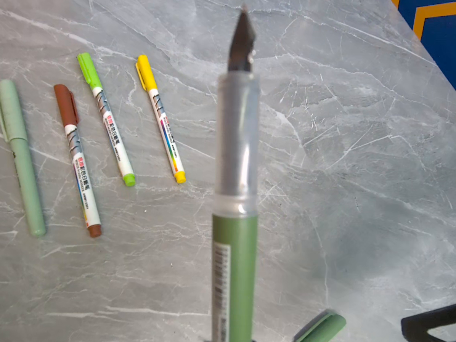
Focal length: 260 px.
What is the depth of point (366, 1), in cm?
46.3
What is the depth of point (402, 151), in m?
0.363
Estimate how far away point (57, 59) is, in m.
0.258
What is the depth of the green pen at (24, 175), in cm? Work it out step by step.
Real size ~ 13.6 cm
Edge pixels: (2, 80), (38, 236)
Size in the image = sqrt((38 - 2)**2 + (236 - 80)**2) = 160 px
Distance = focal length * real size / size in the image = 260 * 13.6 / 160 = 22.1 cm
